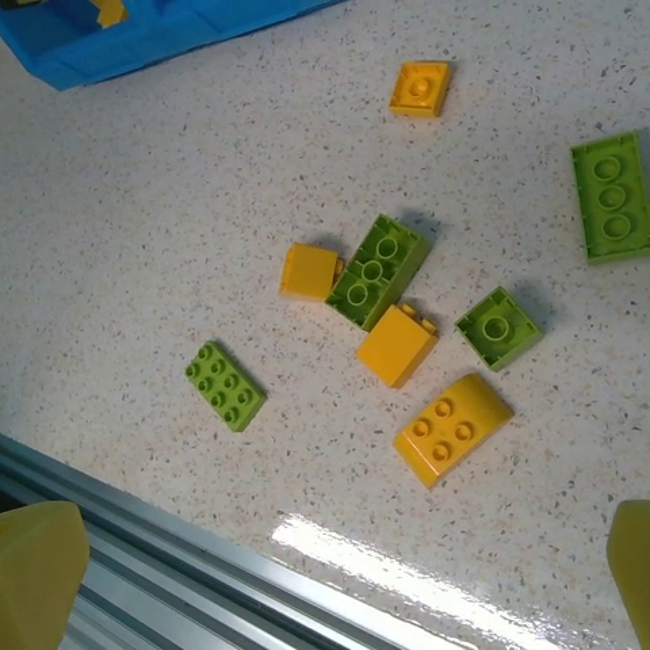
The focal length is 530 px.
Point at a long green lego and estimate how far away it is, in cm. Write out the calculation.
Position in the image: (232, 393)
Opposite edges: (208, 401), (242, 370)
Size in pixels = √((242 − 208)² + (401 − 370)²) = 46 px
Physical size ≈ 3.2 cm
Distance from the camera = focal length × physical size / size in pixels = 530 × 3.2 / 46 = 36.9 cm
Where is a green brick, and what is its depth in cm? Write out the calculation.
Position in the image: (392, 253)
Opposite edges: (349, 319), (407, 227)
Size in pixels = √((407 − 349)² + (319 − 227)²) = 109 px
Physical size ≈ 6.4 cm
Distance from the camera = focal length × physical size / size in pixels = 530 × 6.4 / 109 = 31.1 cm
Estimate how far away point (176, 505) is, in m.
0.379
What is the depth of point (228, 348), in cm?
38.0
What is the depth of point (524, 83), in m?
0.310
